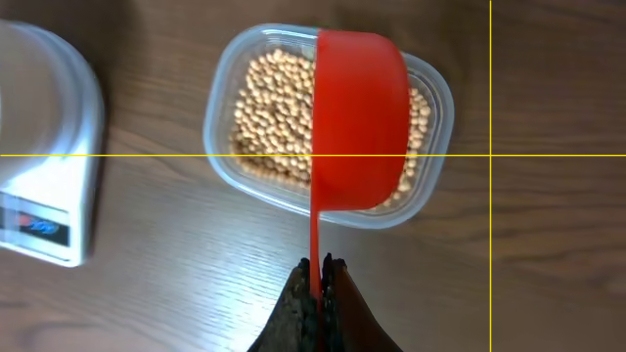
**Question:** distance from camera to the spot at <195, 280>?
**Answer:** 316 mm

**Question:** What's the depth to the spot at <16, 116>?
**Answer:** 223 mm

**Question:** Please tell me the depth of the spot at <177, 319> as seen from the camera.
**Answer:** 324 mm

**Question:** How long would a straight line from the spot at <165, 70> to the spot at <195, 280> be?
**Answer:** 204 mm

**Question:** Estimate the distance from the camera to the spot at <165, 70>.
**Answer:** 295 mm

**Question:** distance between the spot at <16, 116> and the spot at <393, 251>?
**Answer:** 310 mm

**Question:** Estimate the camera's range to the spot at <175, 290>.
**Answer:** 321 mm

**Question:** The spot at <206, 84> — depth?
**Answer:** 291 mm

